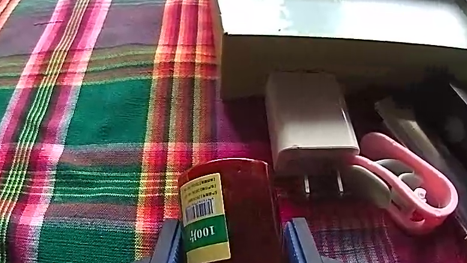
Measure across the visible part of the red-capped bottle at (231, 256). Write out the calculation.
Physical size ≈ 2.9 cm
Endpoints: (186, 261), (284, 252)
Size in pixels = √((284 − 186)² + (261 − 252)²) = 98 px
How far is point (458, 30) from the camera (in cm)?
22.4
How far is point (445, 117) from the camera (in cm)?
15.3
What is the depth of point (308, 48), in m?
0.148
